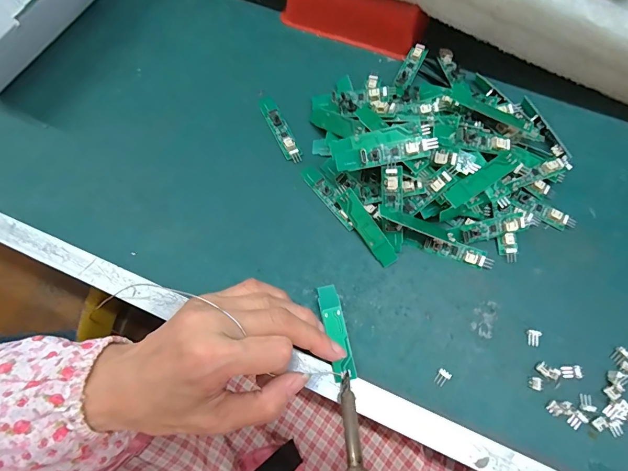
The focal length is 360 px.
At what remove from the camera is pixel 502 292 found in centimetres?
26.3

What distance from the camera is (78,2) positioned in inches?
12.99

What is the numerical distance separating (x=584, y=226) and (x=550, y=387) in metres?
0.122

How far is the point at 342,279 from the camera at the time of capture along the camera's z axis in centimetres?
26.8

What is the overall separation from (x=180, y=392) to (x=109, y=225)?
6.16 inches

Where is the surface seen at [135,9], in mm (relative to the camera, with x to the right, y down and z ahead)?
(-171, -217, 350)

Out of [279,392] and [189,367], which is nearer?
[189,367]

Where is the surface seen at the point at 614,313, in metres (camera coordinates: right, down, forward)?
(0.212, 0.055, 0.257)

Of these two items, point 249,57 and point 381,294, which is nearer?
point 381,294

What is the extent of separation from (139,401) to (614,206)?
35.4cm

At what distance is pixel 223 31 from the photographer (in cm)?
33.4

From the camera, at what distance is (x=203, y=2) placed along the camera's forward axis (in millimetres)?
348

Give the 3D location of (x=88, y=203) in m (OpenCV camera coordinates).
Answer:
(-0.179, -0.025, 0.289)

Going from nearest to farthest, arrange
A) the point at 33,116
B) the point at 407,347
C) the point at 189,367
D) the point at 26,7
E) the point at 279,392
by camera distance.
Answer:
the point at 189,367 < the point at 279,392 < the point at 407,347 < the point at 26,7 < the point at 33,116

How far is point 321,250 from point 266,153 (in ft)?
0.310

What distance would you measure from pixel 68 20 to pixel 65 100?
8.6cm

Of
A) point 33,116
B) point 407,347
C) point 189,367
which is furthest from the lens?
point 33,116

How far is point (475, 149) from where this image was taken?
0.849 ft

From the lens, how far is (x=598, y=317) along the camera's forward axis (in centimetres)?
25.6

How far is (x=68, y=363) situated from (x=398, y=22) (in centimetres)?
35.3

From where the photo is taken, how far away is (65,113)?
31.0cm

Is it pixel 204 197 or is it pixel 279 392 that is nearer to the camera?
pixel 279 392

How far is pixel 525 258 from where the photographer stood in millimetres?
269
